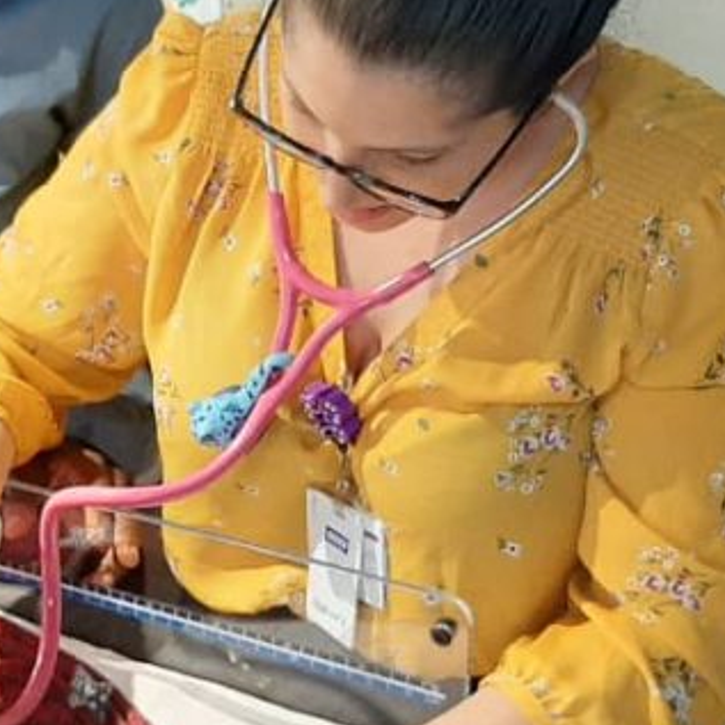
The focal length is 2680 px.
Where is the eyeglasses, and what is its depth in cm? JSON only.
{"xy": [353, 170], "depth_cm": 148.7}
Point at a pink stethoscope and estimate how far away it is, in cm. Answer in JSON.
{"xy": [266, 399], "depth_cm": 152.9}
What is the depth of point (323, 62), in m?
1.43
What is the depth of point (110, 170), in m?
1.65
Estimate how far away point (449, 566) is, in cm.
158.1
